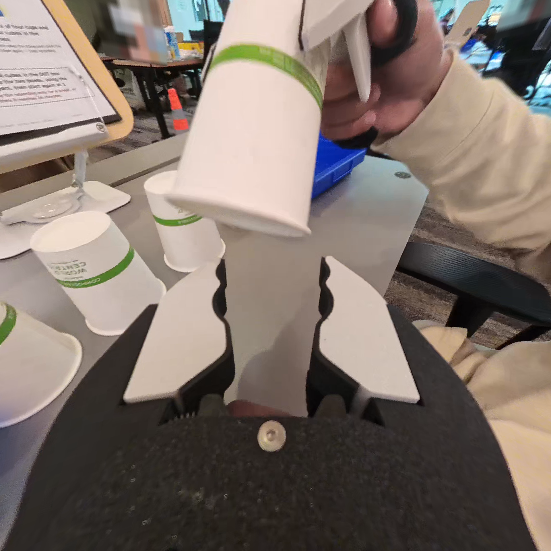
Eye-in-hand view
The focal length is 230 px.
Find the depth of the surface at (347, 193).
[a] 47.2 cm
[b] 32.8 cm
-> a
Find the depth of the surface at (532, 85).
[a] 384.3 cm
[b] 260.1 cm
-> b
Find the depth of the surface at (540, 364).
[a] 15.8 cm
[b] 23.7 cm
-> b
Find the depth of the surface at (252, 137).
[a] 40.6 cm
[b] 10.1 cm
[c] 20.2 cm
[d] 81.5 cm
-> b
